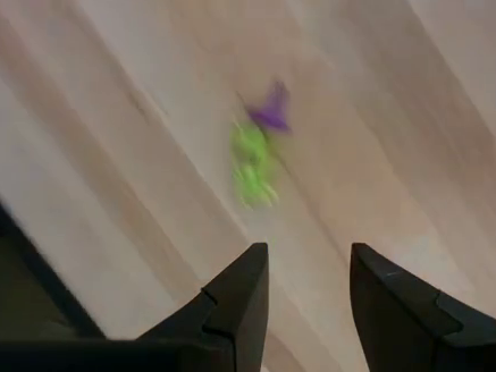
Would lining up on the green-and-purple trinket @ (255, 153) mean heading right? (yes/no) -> No
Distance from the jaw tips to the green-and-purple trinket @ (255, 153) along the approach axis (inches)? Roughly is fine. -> About 4 inches
